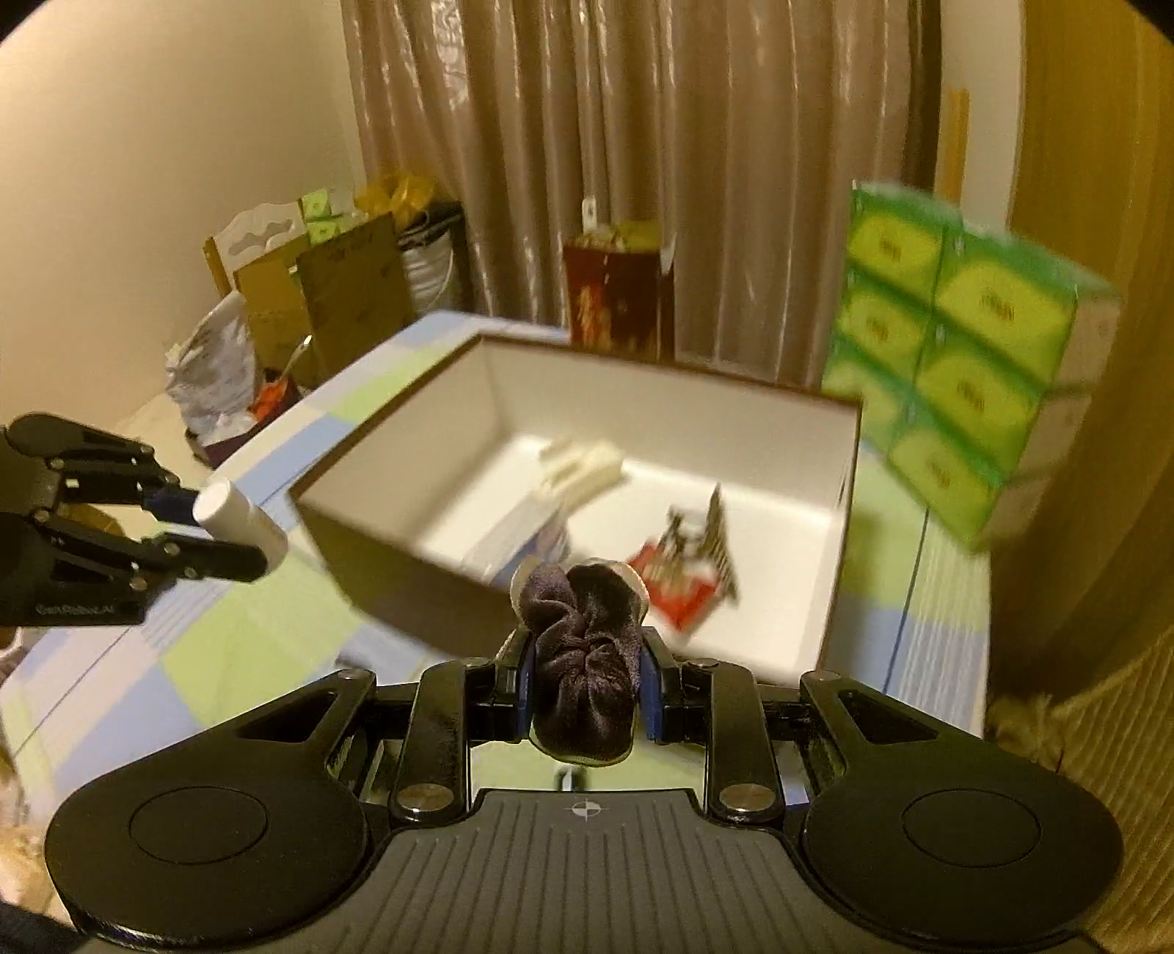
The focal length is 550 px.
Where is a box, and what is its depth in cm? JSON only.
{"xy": [393, 508], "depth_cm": 41.4}
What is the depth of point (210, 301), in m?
1.179
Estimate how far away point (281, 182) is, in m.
1.181
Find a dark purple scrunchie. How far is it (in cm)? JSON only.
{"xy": [580, 614], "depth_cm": 12.3}
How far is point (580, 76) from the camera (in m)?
0.879
